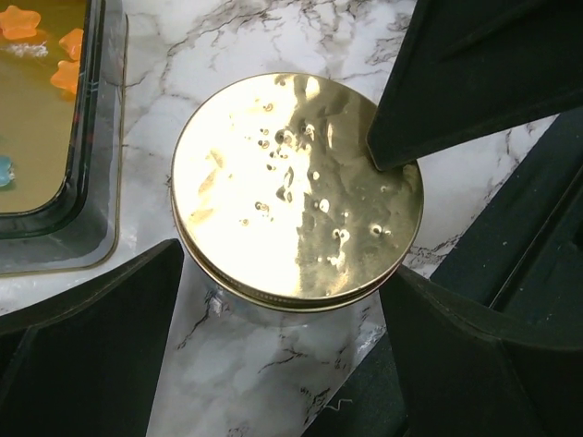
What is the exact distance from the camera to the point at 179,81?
209mm

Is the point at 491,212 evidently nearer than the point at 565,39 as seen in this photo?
No

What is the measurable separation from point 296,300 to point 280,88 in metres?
0.07

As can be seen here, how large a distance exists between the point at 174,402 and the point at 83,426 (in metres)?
0.07

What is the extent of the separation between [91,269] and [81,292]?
0.223ft

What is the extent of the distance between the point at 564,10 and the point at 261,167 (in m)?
0.08

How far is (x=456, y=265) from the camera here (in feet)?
0.62

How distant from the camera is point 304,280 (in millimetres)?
106

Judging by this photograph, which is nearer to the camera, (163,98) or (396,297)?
(396,297)

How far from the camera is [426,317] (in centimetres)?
9.4

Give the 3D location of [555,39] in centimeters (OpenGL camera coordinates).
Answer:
(5.5, 3.7, -7.5)

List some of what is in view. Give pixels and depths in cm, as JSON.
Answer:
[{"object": "gold lid", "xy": [290, 181], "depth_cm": 11.6}, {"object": "open tin", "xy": [94, 163], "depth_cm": 13.9}]

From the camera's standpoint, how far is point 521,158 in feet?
0.74

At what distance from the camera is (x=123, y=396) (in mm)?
100

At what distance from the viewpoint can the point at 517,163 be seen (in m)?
0.22

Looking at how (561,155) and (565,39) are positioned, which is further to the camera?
(561,155)

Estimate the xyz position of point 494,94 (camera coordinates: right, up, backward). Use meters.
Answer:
(0.049, 0.030, -0.086)

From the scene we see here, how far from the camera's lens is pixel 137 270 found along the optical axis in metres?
0.12
